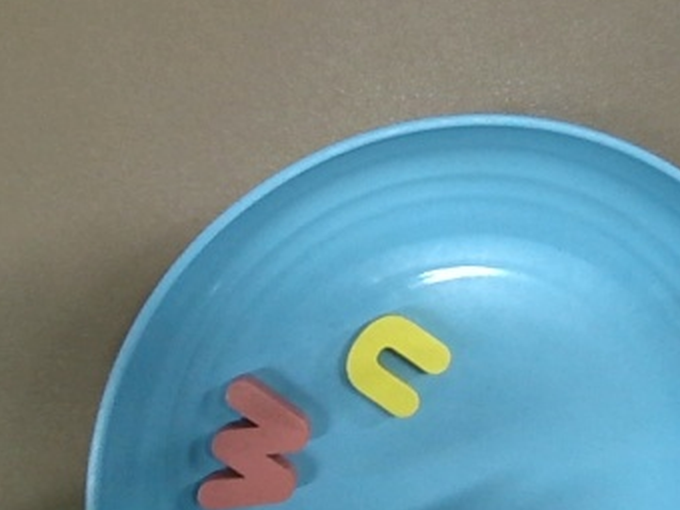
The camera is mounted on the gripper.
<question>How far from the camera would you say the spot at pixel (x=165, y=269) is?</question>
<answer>I'd say 215 millimeters.</answer>
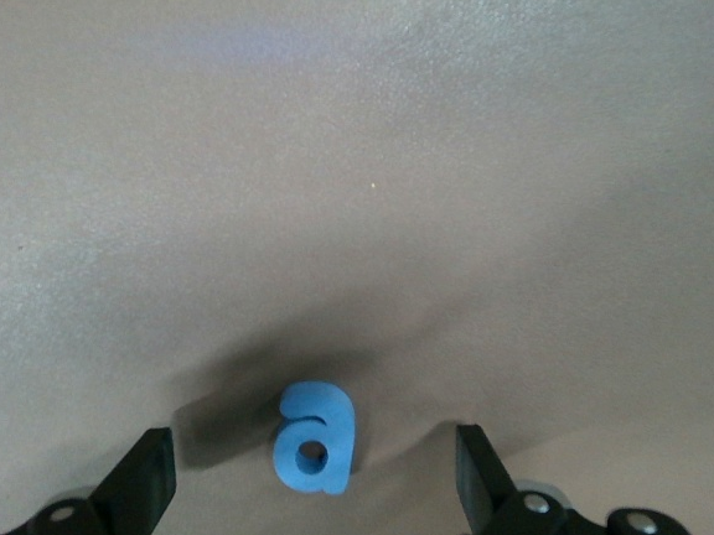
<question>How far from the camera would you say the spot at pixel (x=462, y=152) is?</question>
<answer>I'd say 135 millimeters.</answer>
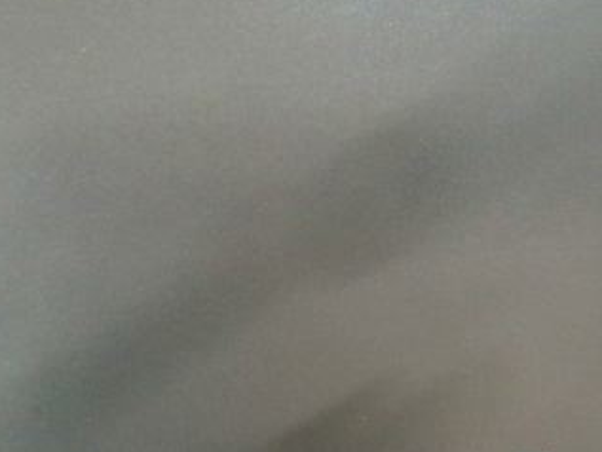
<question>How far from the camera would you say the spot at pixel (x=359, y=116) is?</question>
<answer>I'd say 226 millimeters.</answer>
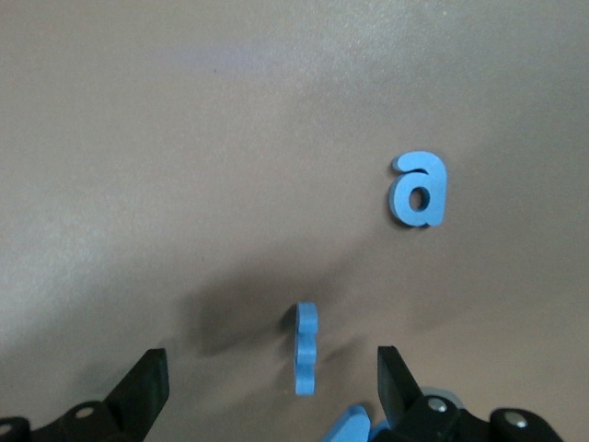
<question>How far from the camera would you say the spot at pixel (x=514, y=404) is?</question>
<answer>I'd say 185 millimeters.</answer>
